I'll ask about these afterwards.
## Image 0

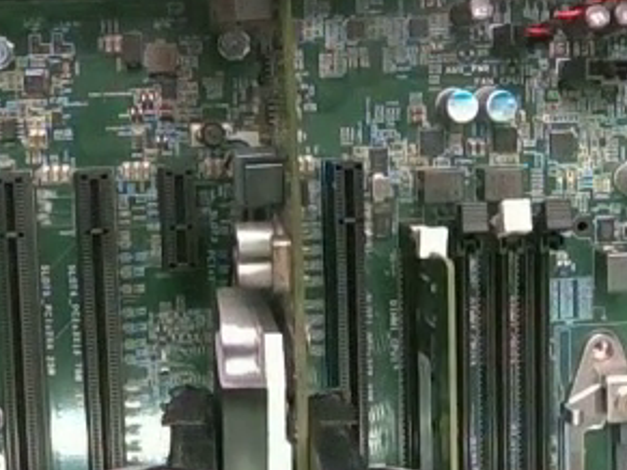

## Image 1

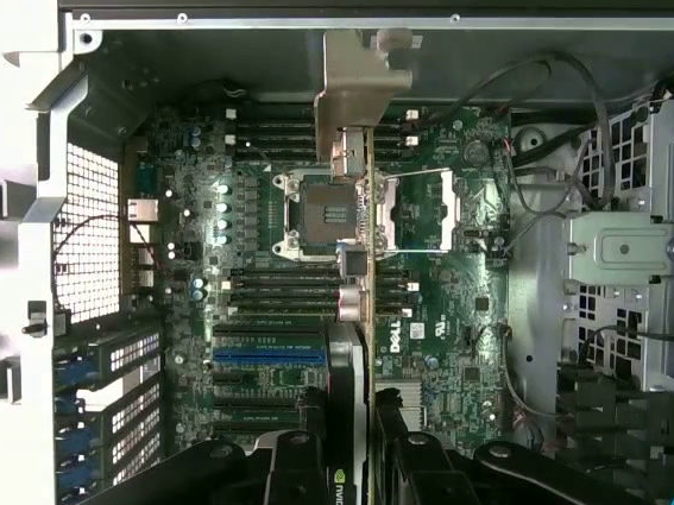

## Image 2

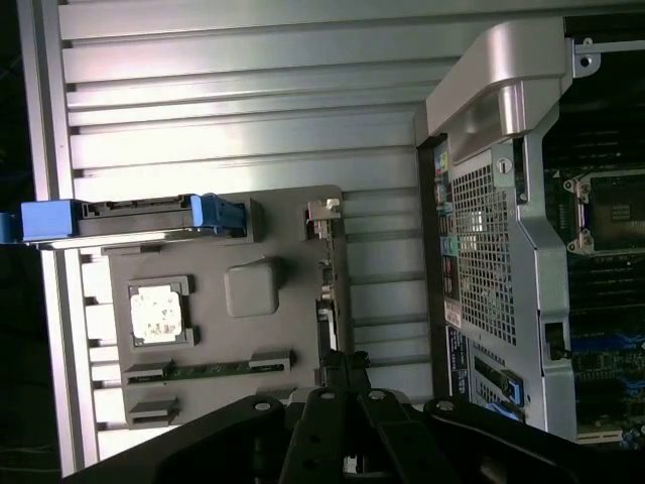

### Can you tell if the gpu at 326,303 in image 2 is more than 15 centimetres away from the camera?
Yes

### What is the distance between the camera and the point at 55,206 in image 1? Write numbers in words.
Twenty-five centimetres

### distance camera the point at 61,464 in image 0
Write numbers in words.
Twenty-two centimetres

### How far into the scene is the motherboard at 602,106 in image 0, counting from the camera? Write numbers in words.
Twenty-three centimetres

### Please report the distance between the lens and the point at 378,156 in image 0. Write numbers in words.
Twenty-two centimetres

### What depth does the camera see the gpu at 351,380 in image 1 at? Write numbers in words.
Fourteen centimetres

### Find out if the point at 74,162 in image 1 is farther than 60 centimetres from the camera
No

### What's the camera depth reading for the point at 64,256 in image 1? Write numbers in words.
Twenty-eight centimetres

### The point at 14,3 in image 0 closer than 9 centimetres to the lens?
No

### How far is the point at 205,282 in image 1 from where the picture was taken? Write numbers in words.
Thirty-eight centimetres

